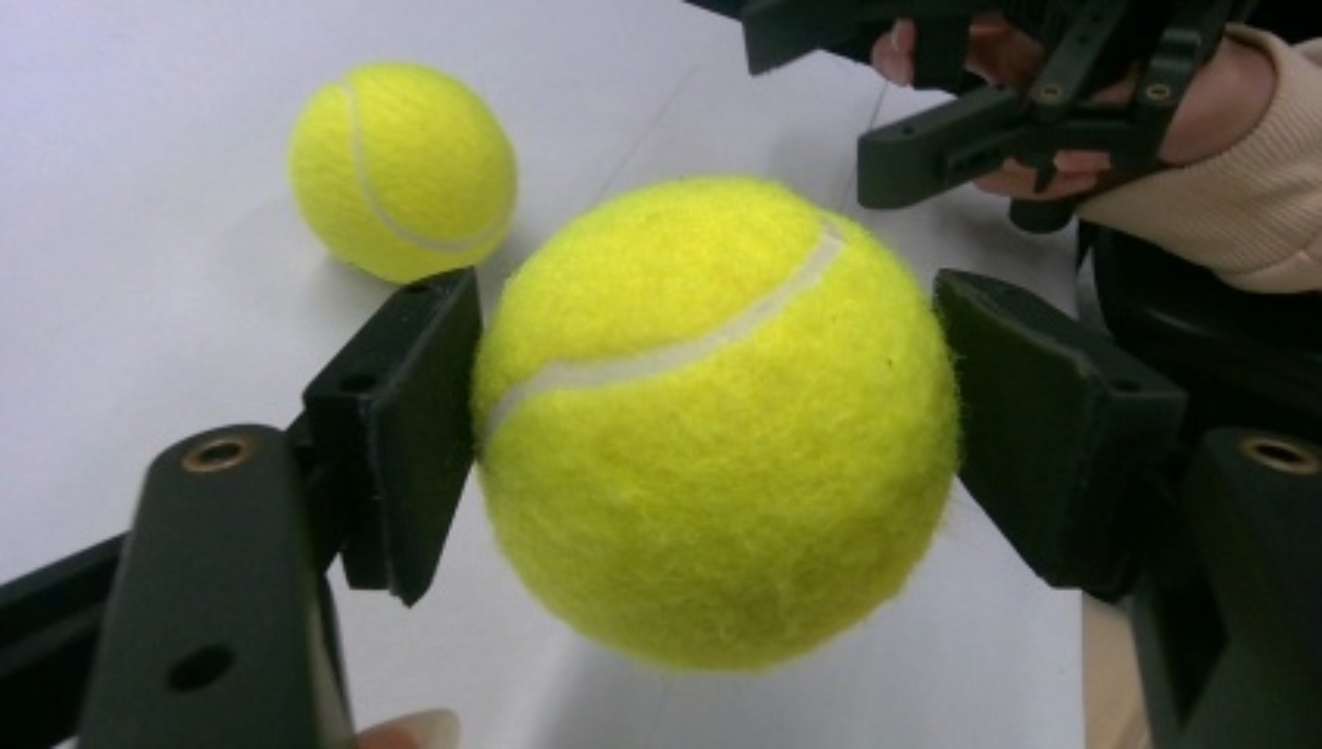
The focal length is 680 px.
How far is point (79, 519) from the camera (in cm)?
16.8
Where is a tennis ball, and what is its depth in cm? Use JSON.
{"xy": [718, 422], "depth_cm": 7.2}
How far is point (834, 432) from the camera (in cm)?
7.3
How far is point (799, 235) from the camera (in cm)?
8.0
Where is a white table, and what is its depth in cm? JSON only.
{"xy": [141, 313], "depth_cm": 20.6}
